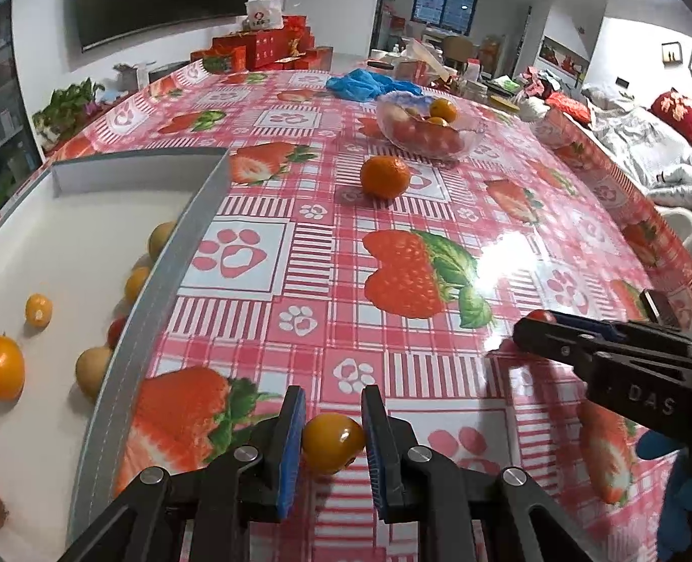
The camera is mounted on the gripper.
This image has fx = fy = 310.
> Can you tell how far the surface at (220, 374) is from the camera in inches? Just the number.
5.3
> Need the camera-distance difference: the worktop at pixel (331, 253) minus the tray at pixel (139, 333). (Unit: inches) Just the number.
3.1
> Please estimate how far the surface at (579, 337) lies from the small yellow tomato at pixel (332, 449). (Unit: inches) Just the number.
4.8
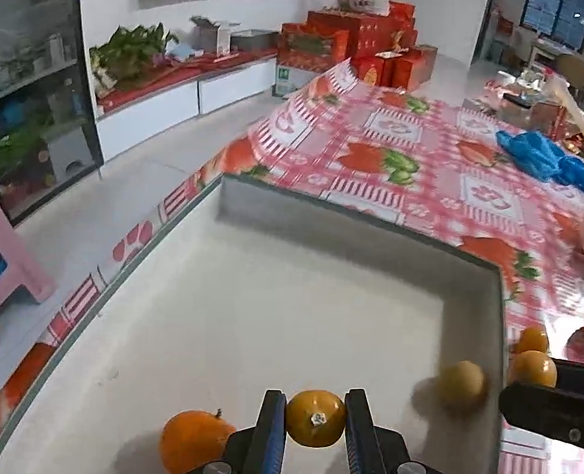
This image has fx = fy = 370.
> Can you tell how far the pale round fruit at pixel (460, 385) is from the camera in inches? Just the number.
6.4
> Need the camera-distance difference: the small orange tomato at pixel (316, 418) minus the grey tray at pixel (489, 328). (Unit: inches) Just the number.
-3.8
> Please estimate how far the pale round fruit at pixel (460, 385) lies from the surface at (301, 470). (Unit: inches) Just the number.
3.6
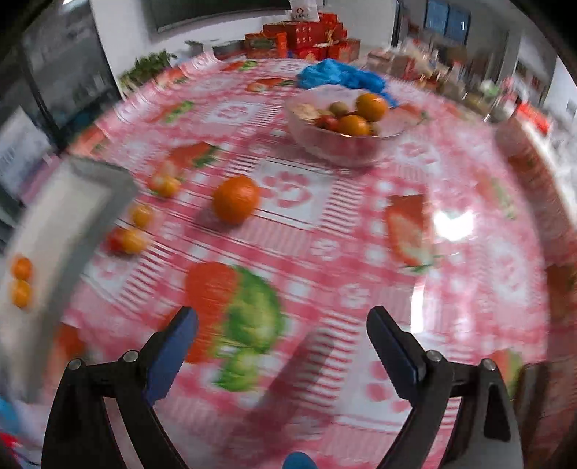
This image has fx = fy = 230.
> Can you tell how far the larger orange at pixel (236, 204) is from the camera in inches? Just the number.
6.1
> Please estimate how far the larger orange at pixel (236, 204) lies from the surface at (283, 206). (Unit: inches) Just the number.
1.8
